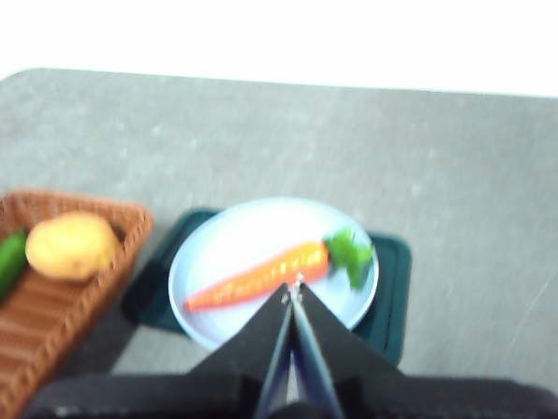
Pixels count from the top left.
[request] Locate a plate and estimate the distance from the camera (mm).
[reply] (x=220, y=252), 443 mm
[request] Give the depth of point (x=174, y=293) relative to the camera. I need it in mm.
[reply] Maybe 386 mm.
